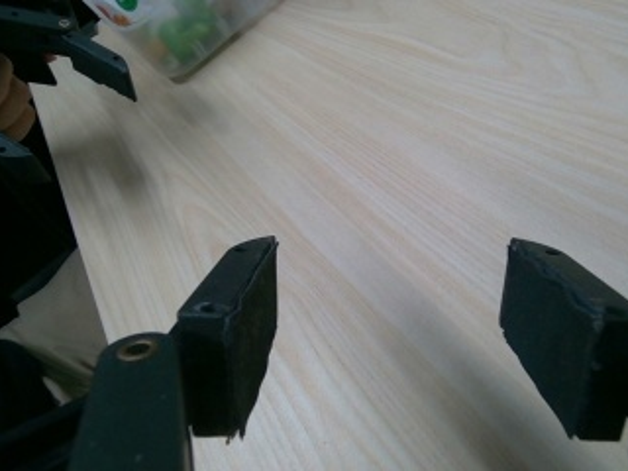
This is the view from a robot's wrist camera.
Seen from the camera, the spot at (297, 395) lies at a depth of 16 centimetres.
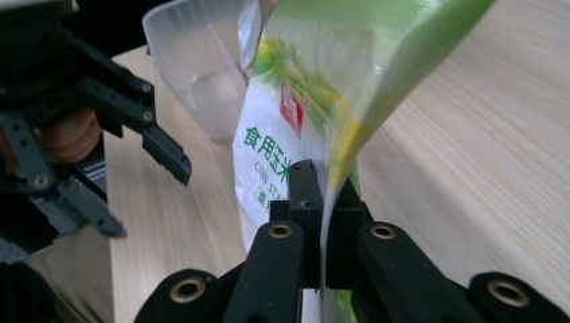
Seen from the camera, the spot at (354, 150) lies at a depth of 8 centimetres.
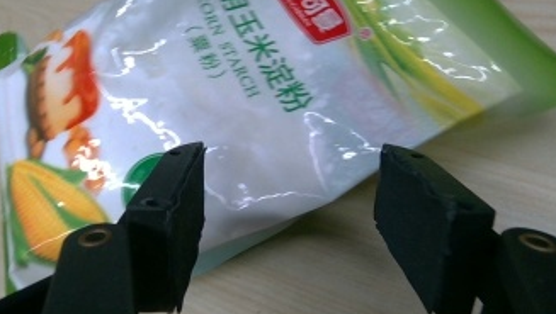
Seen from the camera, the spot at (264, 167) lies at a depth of 12 centimetres.
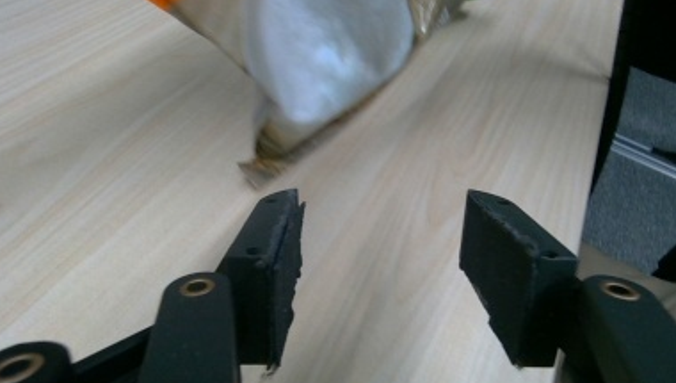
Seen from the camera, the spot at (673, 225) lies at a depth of 99 centimetres.
